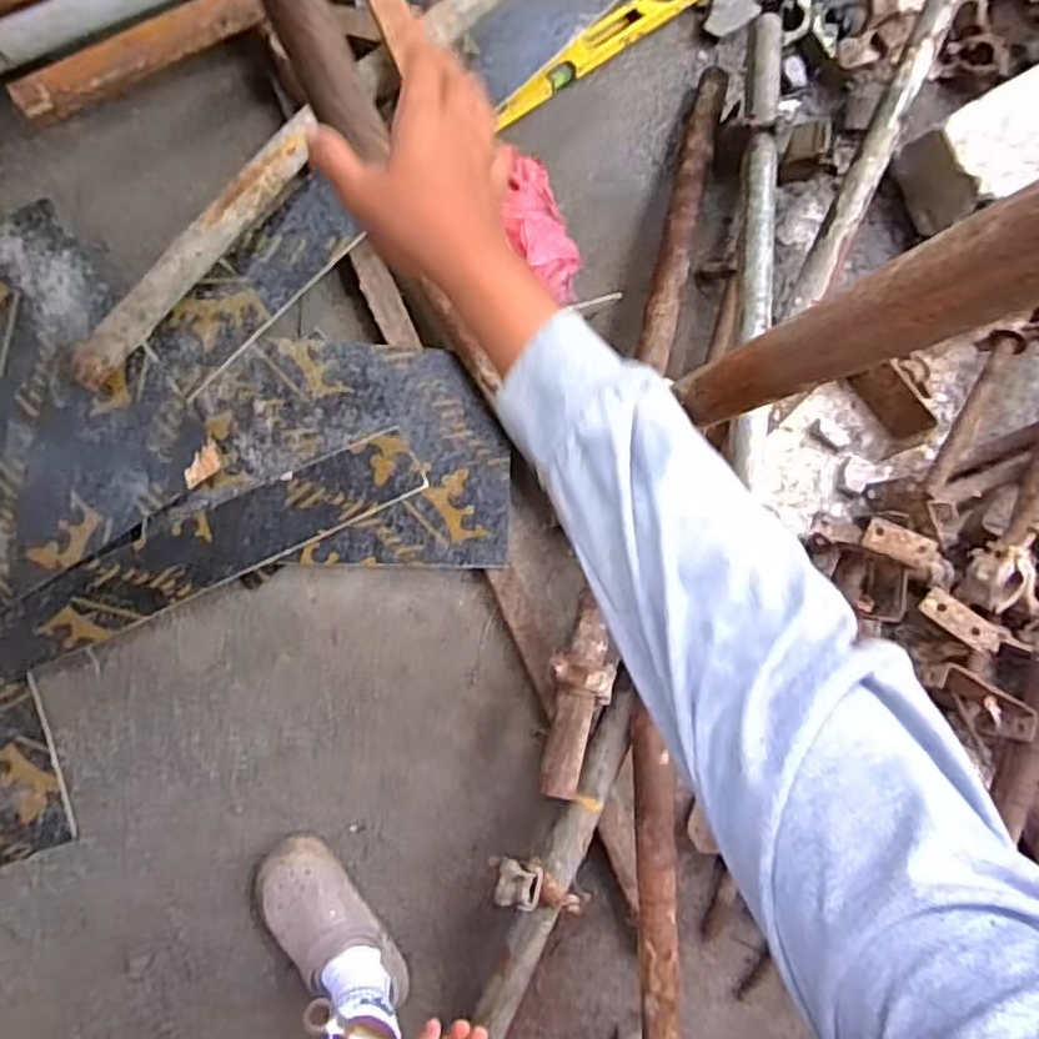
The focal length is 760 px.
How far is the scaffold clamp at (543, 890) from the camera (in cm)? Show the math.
Edge pixels: (493, 890), (586, 898)
Real size ≈ 11.8 cm
Apparent size = √((586 - 493)² + (898 - 890)²) = 93 px
Depth = focal length × real size / apparent size = 760 × 11.8 / 93 = 96.4 cm
